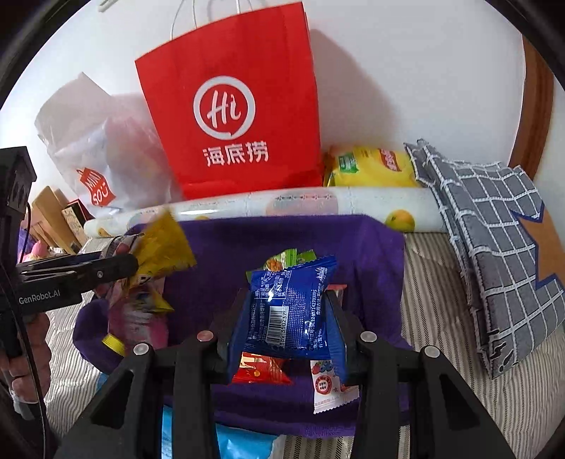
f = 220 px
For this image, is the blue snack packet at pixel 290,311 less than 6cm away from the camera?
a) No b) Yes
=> a)
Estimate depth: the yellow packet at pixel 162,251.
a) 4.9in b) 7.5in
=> b)
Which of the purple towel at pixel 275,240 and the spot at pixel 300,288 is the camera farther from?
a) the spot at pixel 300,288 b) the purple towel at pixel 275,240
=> b)
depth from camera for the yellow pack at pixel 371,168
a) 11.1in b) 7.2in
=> a)
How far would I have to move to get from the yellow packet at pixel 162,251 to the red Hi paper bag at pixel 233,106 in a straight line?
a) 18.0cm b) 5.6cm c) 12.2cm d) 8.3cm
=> a)
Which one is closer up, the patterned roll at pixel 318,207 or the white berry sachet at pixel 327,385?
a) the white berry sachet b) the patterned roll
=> a)
